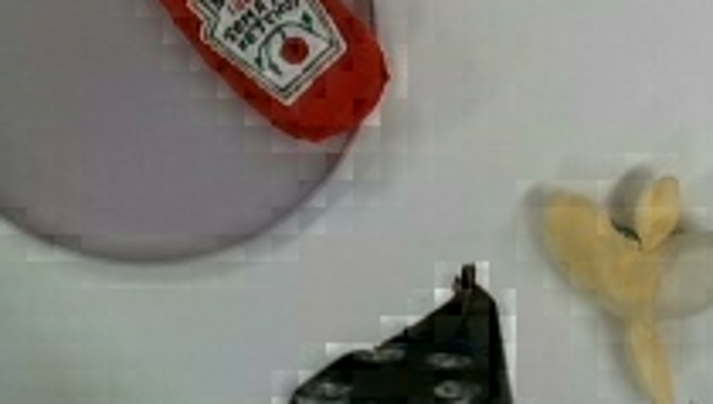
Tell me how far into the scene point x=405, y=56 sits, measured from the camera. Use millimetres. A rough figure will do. 551mm
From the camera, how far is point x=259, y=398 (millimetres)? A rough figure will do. 555mm
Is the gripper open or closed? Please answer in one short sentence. It cannot be determined from this photo.
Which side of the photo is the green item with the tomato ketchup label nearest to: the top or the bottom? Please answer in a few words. The top, but it is red.
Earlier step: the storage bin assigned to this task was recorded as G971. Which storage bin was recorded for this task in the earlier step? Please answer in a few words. Storage bin G971
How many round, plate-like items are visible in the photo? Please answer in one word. One
